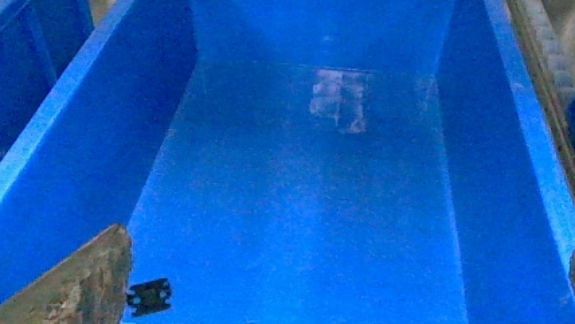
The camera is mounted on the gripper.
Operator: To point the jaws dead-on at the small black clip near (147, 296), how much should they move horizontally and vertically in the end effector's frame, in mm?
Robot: Shift 133 mm to the left and 273 mm down.
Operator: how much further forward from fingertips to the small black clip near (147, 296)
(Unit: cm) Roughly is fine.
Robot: About 24 cm.
